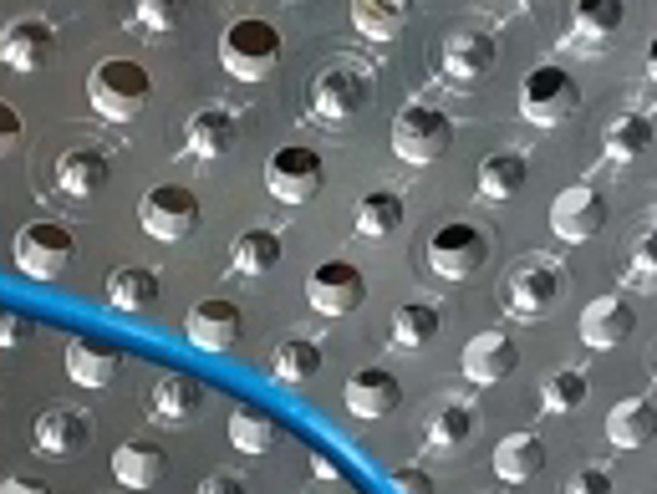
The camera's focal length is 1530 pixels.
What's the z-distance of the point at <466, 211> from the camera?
~239 mm.
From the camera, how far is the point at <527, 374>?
~250 mm.
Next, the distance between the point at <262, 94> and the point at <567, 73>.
~46 mm.
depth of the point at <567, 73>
~232 mm.
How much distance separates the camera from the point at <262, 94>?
~230 mm.
